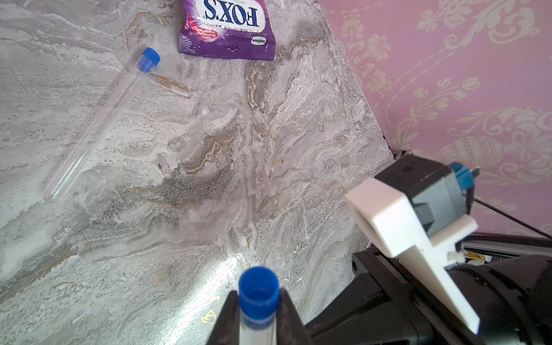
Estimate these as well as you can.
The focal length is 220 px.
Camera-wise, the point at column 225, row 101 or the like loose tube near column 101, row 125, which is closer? The like loose tube near column 101, row 125
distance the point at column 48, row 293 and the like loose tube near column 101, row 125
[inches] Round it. 5 in
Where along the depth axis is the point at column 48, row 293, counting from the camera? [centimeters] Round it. 17 cm
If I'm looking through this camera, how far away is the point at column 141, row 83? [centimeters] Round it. 22 cm
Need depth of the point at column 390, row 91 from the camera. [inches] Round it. 21 in
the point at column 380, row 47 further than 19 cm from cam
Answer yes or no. Yes
